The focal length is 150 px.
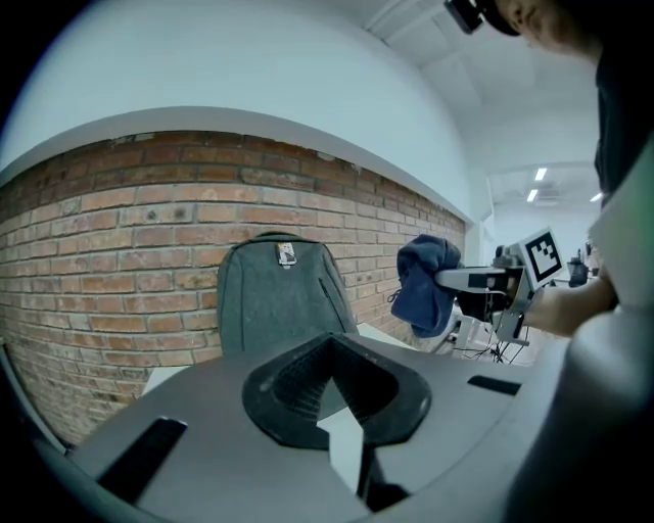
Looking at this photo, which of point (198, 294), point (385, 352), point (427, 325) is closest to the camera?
point (385, 352)

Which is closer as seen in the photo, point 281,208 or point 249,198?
point 249,198

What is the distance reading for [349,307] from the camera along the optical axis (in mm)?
359

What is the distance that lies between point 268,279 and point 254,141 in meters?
0.43

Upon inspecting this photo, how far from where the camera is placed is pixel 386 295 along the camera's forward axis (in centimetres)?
73.9

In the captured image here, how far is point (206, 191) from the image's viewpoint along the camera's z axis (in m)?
0.33

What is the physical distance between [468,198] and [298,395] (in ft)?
6.42

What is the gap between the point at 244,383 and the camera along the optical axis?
0.05 meters

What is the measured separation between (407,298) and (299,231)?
374mm

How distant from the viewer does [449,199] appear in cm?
83.6

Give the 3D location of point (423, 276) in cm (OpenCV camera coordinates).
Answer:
(14.6, 2.7, 21.8)

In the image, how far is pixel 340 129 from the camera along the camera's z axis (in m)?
0.37

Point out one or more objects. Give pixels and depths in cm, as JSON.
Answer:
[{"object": "backpack", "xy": [277, 296], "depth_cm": 29.6}, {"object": "cloth", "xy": [421, 286], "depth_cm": 21.9}]

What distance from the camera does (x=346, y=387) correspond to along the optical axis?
0.09m

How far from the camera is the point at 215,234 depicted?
0.36m

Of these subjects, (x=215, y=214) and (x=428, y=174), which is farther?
(x=428, y=174)

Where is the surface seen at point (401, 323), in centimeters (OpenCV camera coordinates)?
(42.9, 38.5, 83.8)

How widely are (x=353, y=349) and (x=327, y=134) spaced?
1.616 feet
